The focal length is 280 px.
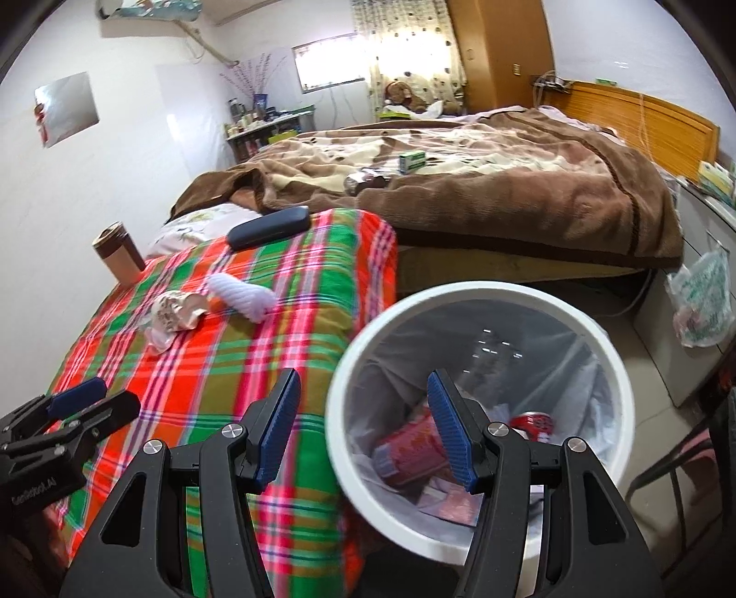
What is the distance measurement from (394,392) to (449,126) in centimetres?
167.7

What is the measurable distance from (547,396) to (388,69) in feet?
8.855

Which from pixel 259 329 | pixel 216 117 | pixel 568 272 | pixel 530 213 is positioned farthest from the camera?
pixel 216 117

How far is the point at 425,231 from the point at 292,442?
1.670ft

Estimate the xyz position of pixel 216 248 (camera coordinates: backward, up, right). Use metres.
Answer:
(-0.460, 0.103, -0.261)

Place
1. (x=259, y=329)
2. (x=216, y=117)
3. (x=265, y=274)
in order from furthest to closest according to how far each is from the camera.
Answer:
(x=216, y=117), (x=265, y=274), (x=259, y=329)

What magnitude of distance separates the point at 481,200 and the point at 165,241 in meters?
0.844

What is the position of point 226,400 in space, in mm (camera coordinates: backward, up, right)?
(-215, -82, -116)

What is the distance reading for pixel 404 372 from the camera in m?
0.274

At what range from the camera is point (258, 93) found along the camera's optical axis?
2.011 meters

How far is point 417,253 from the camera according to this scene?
60.9cm

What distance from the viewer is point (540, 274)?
1.950ft

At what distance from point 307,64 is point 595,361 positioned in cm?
290.2

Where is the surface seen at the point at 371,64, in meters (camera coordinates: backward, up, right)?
(-1.792, 2.078, 0.093)

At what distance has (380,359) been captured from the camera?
248 millimetres

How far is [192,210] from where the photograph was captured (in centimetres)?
84.6

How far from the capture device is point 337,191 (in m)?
0.748

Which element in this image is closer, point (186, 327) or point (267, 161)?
point (186, 327)

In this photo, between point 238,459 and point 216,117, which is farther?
point 216,117

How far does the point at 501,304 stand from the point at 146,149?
1.939 meters

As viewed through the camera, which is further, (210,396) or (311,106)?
(311,106)

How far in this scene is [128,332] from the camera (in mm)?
328

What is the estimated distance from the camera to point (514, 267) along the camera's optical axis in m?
0.595
